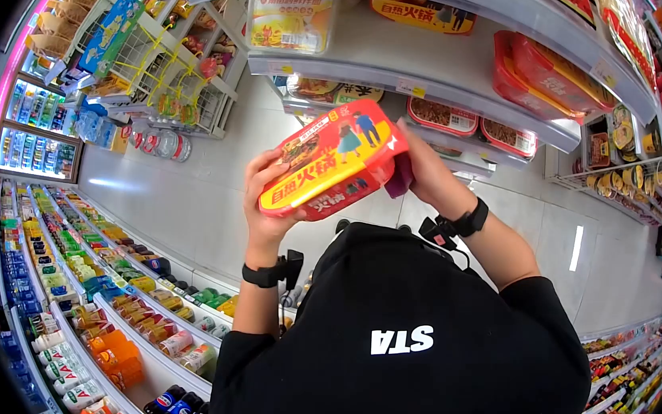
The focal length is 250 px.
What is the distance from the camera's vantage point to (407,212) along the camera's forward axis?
4.464 ft

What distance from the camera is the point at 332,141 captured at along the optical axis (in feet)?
0.987

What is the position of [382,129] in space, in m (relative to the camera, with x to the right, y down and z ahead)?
(0.059, -0.089, 0.268)

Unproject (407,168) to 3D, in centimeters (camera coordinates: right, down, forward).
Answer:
(10.6, -5.3, 32.4)

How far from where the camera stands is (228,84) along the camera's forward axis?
1.429 m

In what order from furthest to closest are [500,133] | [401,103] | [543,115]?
[401,103]
[500,133]
[543,115]

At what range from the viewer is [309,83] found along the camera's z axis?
0.511 m

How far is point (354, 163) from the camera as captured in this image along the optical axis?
0.868 ft

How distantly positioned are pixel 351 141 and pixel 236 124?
1566 mm

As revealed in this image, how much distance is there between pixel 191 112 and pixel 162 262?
3.364ft

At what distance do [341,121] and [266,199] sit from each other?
5.61 inches

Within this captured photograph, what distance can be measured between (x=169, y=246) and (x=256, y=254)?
161.9cm

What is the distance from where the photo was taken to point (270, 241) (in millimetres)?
351

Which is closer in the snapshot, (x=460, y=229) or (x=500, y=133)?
(x=460, y=229)

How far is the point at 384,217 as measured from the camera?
137.8 centimetres

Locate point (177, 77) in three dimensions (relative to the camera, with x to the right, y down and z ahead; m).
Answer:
(-0.820, -0.662, 0.969)

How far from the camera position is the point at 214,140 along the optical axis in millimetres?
1556

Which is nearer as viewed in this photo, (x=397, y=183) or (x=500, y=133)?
(x=397, y=183)

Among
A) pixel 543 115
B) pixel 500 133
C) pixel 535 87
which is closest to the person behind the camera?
pixel 535 87

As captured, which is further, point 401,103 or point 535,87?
point 401,103

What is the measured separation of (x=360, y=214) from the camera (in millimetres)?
1412

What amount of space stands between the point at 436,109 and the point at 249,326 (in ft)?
1.848

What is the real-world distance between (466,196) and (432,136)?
452mm
